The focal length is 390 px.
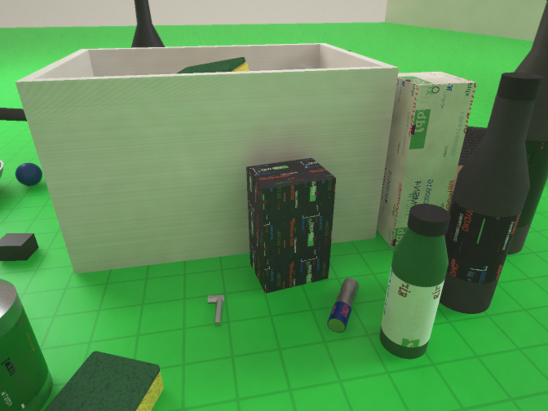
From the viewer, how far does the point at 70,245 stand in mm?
444

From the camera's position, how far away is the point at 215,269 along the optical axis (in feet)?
1.533

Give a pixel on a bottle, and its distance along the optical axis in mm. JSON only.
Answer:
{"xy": [415, 282], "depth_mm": 311}

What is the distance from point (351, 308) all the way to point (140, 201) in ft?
0.839

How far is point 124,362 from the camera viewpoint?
31.5 cm

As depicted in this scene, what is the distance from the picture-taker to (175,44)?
269.4 cm

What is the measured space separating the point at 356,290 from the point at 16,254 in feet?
1.348

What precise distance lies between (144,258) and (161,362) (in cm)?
15.4

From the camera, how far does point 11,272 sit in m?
0.464

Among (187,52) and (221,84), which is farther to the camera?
(187,52)

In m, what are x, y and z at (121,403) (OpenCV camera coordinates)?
(-0.111, 0.143, 0.283)

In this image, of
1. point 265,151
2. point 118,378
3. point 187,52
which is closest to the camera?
point 118,378

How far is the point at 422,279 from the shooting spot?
308 mm

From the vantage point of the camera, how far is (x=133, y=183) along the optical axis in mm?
424

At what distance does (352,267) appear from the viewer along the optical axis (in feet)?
1.536

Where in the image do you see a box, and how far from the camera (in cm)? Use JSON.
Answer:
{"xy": [289, 223], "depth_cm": 39.5}

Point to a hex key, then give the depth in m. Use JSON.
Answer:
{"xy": [218, 308], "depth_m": 0.398}

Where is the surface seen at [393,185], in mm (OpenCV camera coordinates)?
(148, -25, 481)

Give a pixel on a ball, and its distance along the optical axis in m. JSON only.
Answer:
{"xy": [28, 174], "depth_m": 0.655}

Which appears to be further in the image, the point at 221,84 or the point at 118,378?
the point at 221,84

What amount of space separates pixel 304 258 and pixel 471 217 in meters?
0.170
